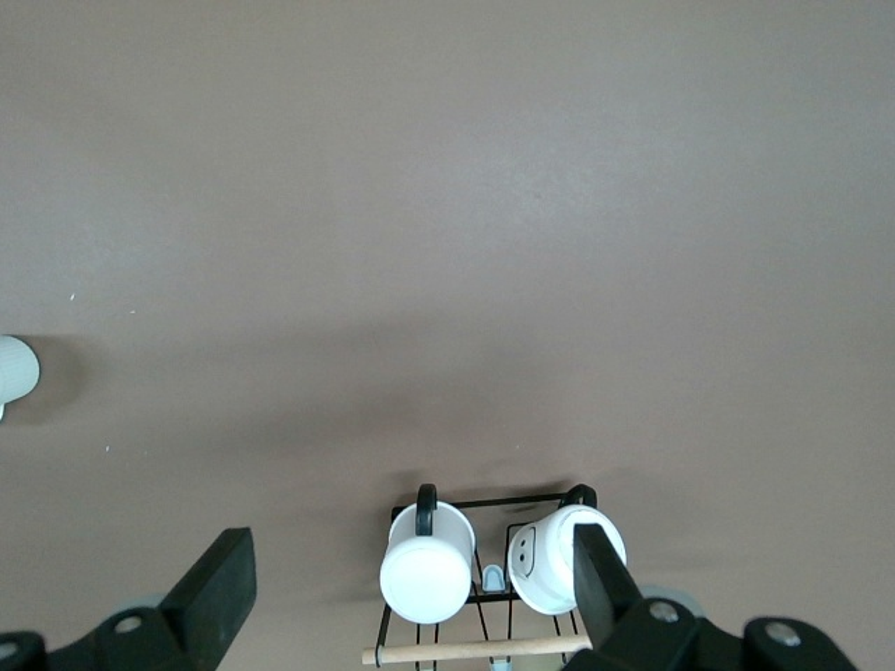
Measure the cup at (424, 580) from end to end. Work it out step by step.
Real size ≈ 12.0 cm
Endpoints: (414, 622), (444, 503)
Apparent size = √((444 − 414)² + (622 − 503)²) = 123 px
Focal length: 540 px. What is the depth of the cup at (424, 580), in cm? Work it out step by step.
Depth = focal length × real size ÷ apparent size = 540 × 12.0 ÷ 123 = 52.7 cm
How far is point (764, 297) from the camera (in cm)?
60.5
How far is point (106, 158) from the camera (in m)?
0.596
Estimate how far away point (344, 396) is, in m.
0.639
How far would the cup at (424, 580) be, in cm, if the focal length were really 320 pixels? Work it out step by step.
Depth = focal length × real size ÷ apparent size = 320 × 12.0 ÷ 123 = 31.2 cm
